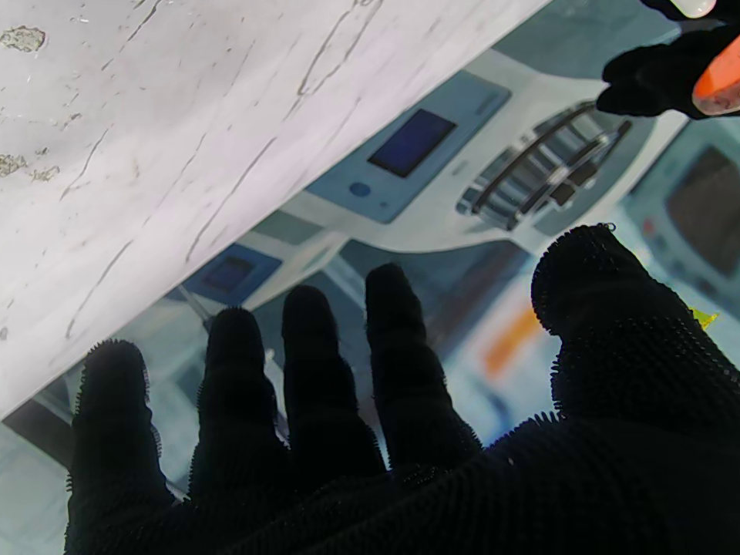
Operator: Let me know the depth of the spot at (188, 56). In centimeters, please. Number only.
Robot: 13.1
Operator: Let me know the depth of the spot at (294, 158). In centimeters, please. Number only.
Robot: 24.5
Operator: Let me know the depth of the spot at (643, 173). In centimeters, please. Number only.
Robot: 60.4
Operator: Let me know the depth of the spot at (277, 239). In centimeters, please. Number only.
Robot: 55.0
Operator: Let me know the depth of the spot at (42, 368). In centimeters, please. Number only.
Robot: 23.4
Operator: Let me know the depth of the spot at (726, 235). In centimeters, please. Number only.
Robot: 58.2
